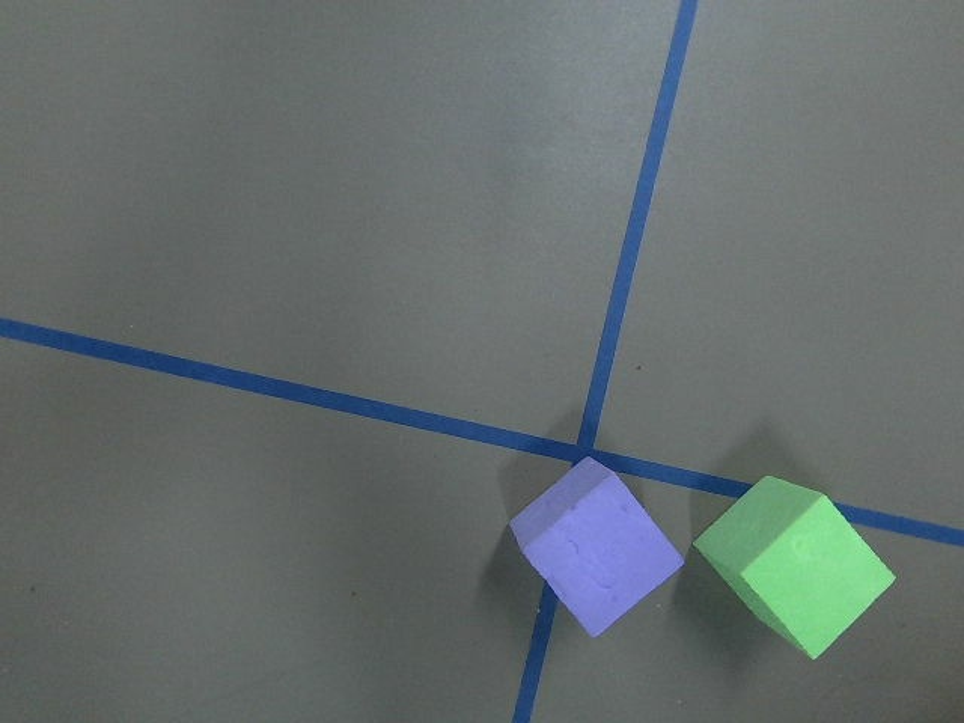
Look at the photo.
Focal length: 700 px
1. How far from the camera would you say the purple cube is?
34.3 centimeters
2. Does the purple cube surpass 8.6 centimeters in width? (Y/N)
N
